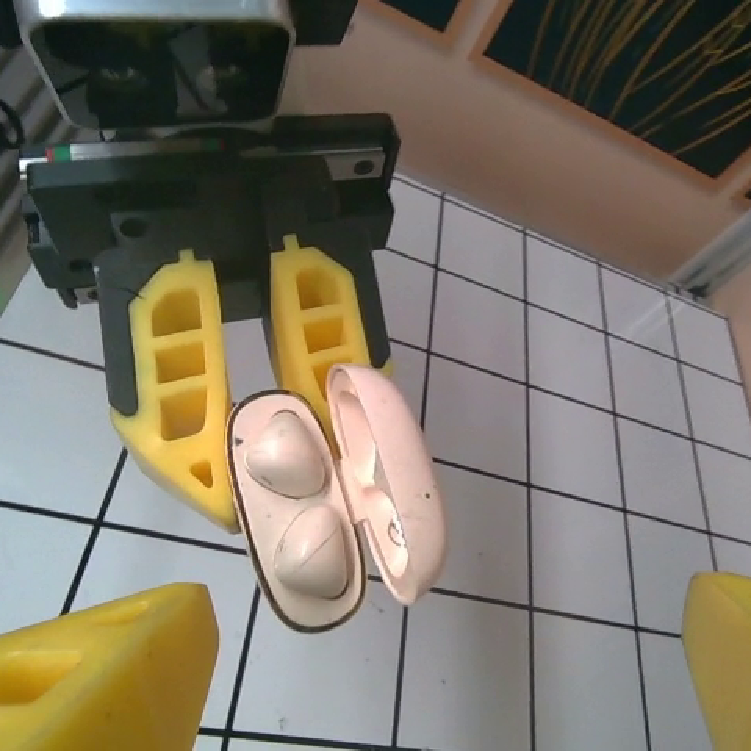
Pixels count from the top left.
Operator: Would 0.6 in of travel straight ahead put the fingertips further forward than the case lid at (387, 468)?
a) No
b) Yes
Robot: a)
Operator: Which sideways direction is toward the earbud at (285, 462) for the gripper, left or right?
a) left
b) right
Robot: a)
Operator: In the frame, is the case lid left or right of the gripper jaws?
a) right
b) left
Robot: b)
